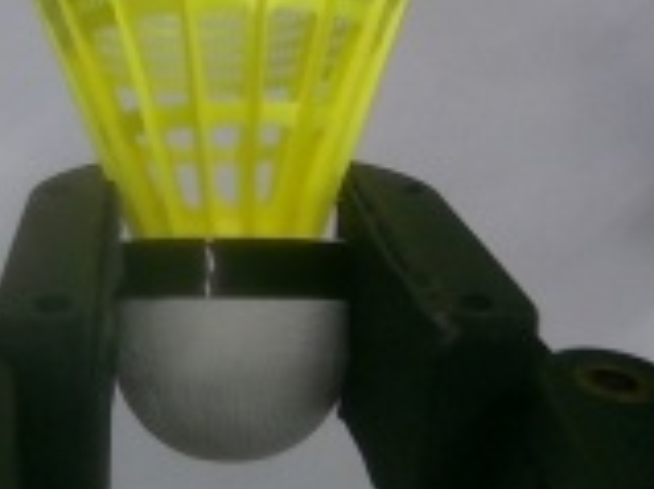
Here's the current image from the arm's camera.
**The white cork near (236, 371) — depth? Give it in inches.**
3.6 inches

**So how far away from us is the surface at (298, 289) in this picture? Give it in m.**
0.094 meters

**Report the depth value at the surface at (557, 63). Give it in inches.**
19.8 inches

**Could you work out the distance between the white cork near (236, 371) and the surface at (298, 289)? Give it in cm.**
1.1 centimeters

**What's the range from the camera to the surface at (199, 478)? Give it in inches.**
14.1 inches

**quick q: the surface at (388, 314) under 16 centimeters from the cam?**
Yes

